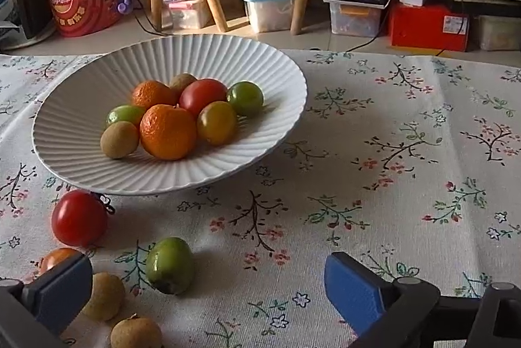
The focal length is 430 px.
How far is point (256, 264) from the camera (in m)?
0.238
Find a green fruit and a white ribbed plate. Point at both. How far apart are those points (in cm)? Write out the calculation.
Green fruit: at (169, 265), depth ≈ 22.1 cm
White ribbed plate: at (72, 124), depth ≈ 32.8 cm
Difference in the image plane ≈ 11.9 cm
Depth difference = 32.8 - 22.1 = 10.7 cm
Straight-line distance = sqrt(difference in the image plane^2 + depth difference^2) = sqrt(11.9^2 + 10.7^2) = 16.0 cm
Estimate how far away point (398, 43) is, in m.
1.080
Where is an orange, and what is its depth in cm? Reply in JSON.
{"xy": [168, 131], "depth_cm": 28.9}
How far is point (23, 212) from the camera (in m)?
0.301
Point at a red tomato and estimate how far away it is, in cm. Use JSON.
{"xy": [79, 218], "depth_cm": 25.7}
